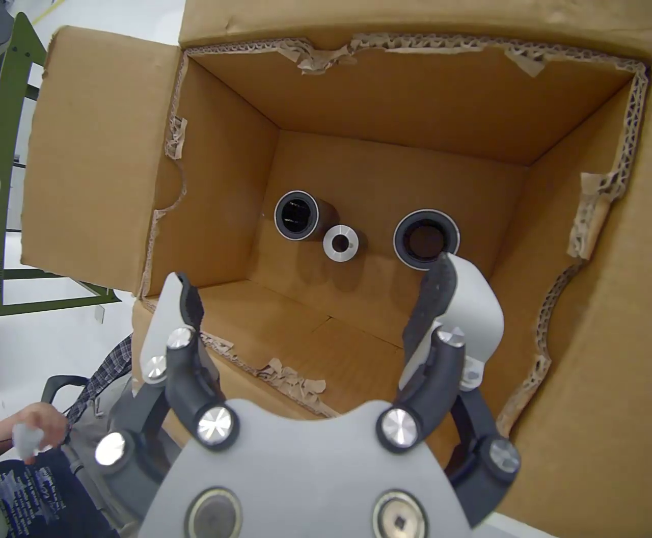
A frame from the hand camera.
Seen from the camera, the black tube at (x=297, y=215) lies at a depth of 26.7cm.
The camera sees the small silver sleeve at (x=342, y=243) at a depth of 26.1cm.
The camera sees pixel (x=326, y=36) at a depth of 14.1cm.
